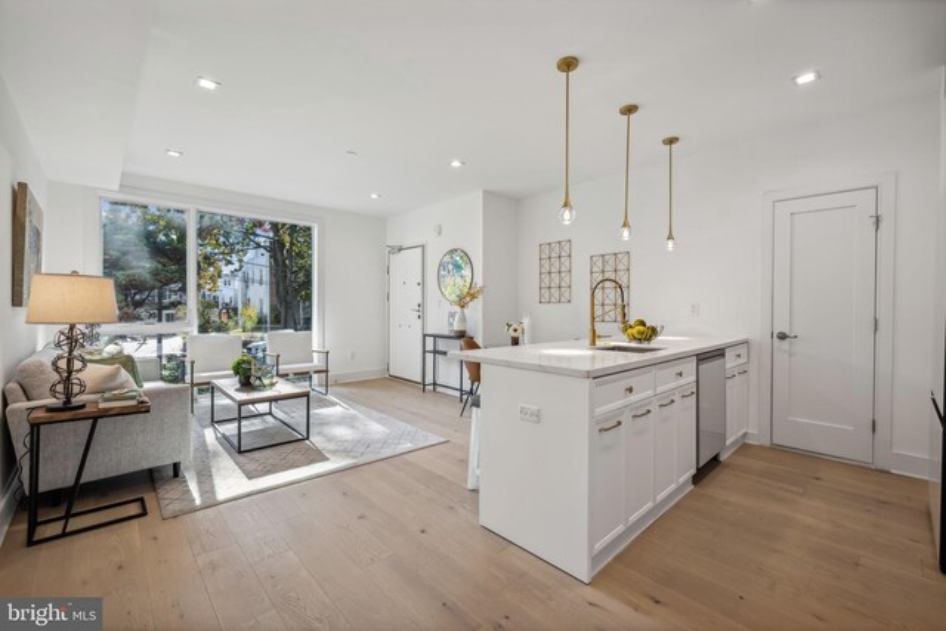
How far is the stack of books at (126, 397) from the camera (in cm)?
239.3
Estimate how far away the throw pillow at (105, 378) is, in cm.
275.0
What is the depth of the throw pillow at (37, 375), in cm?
250.2
